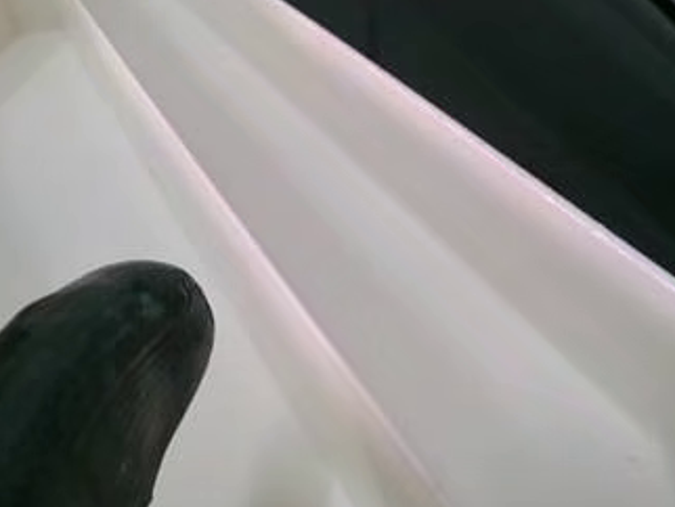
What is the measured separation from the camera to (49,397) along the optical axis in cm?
7.1

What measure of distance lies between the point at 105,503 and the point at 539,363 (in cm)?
10.3

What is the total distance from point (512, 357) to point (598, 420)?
0.023 metres

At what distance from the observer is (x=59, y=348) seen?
0.251 ft

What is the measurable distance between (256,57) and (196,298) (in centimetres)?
20.4

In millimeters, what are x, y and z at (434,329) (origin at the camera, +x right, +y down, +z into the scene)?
(20, 15, 170)

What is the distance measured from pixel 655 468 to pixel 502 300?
5.3 cm

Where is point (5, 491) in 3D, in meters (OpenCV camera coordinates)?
(-0.024, 0.017, 0.063)

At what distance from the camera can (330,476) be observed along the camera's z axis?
14.1 cm

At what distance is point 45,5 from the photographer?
32.6cm

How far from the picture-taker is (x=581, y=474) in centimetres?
13.1

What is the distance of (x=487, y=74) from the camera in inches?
12.28

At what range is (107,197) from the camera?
22.2cm

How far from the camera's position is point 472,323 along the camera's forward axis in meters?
0.171

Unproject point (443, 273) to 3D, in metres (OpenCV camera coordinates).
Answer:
(0.024, 0.004, 0.187)

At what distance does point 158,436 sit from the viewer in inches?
3.46
